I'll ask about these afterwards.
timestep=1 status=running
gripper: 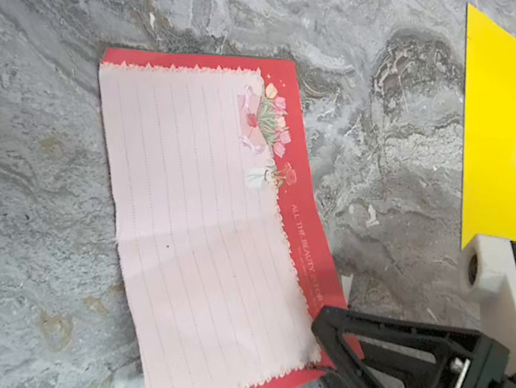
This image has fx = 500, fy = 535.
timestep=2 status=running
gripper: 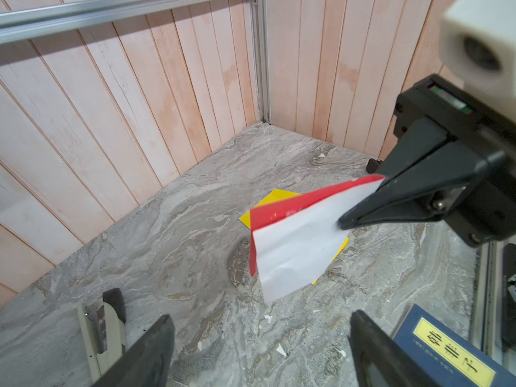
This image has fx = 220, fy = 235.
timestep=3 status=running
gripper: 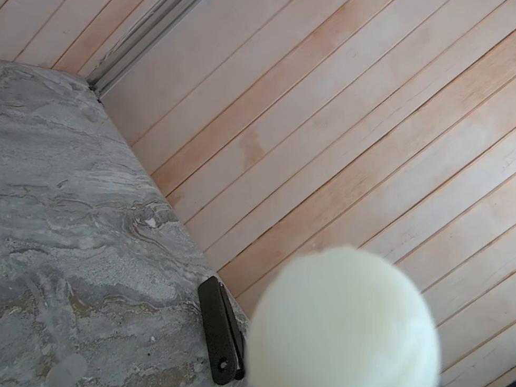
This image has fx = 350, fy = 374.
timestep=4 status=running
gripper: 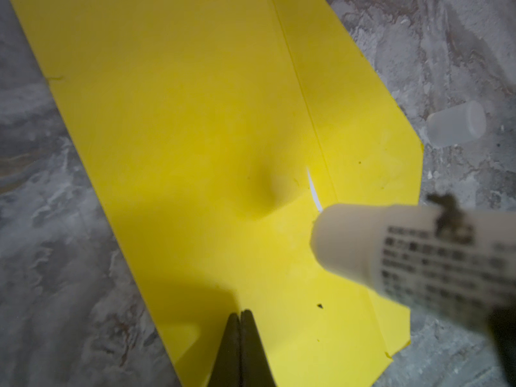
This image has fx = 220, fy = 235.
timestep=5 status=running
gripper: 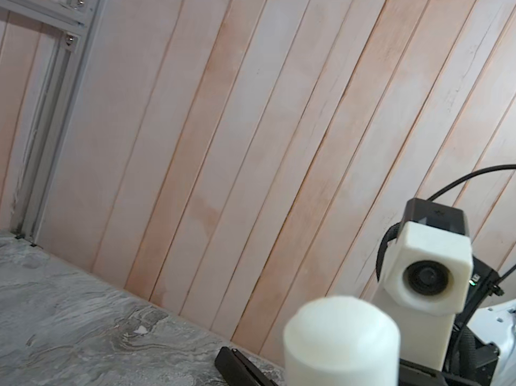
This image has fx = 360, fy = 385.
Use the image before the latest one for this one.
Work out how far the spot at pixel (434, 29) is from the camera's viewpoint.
Around 195 millimeters.
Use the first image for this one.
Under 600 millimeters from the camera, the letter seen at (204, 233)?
yes
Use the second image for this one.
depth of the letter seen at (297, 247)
158 millimeters.
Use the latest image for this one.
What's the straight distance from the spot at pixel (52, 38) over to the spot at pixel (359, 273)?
Straight line: 663 millimeters.
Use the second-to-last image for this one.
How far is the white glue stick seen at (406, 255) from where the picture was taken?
I'd estimate 52 millimeters.
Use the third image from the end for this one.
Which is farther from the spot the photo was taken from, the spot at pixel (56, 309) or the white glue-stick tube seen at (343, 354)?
Farther: the spot at pixel (56, 309)
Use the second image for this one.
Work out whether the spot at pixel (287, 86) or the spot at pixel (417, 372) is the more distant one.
It's the spot at pixel (287, 86).
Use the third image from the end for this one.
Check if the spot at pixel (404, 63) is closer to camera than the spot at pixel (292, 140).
yes
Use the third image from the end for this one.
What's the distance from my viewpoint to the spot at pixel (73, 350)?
The camera is 465 millimeters from the spot at pixel (73, 350).
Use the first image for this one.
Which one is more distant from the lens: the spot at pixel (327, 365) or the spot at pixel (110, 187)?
The spot at pixel (327, 365) is farther.
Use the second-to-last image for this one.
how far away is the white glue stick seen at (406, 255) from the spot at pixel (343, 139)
roughly 95 millimeters
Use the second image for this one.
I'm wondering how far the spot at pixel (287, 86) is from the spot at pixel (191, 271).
Around 654 millimeters.
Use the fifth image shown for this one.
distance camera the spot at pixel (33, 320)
About 597 millimeters from the camera.
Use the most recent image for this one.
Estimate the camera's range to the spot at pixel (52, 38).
720 millimeters or so.
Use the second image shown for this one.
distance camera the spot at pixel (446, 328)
Approximately 322 millimeters.
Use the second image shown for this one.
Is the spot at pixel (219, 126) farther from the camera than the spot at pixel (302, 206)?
yes
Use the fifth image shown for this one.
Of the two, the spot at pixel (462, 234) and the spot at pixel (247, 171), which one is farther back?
That would be the spot at pixel (247, 171).
